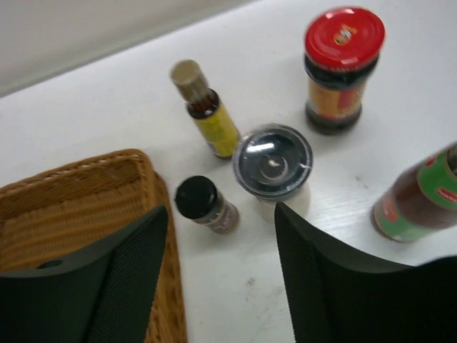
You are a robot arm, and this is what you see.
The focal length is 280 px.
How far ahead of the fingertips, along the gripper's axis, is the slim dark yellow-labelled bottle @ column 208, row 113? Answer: 14.8 cm
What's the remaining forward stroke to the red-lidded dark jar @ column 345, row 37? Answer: 16.1 cm
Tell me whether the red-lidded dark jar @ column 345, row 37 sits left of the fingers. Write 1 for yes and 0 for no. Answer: 0
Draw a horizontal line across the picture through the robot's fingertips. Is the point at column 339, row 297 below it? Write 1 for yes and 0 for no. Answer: 1
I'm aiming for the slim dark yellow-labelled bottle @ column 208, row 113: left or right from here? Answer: left
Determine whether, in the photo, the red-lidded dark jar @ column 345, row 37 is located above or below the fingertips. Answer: above
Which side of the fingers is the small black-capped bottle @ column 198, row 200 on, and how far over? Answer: 2.2 cm left
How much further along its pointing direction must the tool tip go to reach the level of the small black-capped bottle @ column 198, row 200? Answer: 6.3 cm
